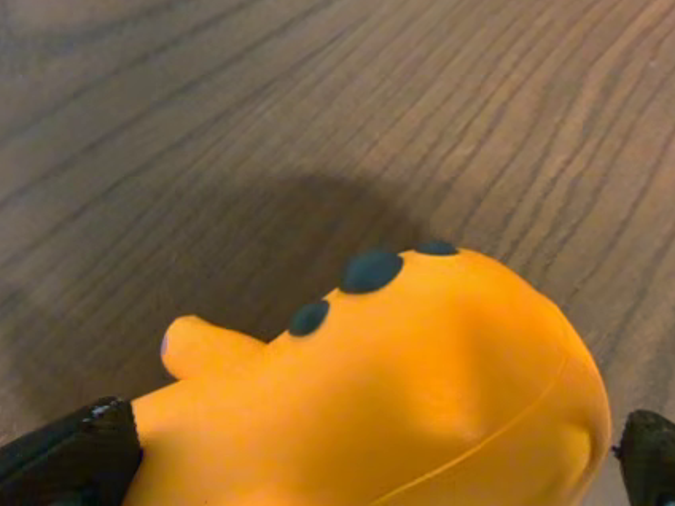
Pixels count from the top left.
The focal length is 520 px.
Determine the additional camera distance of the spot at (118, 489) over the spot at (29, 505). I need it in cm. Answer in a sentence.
My estimate is 2.4 centimetres.
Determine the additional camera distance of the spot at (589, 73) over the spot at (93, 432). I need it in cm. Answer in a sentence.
My estimate is 8.9 centimetres.
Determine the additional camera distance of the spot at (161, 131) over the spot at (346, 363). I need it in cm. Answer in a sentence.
My estimate is 8.0 centimetres.
